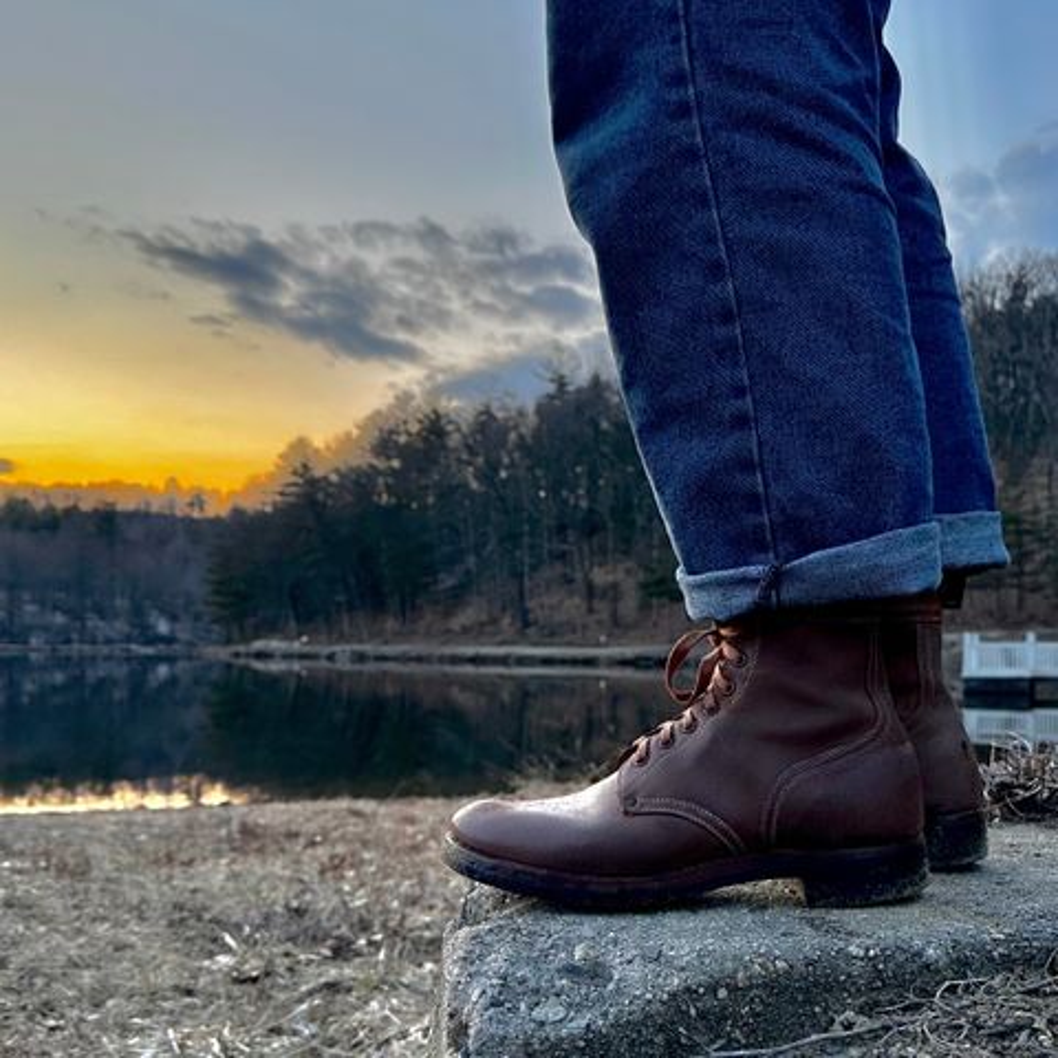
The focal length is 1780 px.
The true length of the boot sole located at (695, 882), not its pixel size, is 11.8 inches.
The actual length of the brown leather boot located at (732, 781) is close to 11.5 inches.
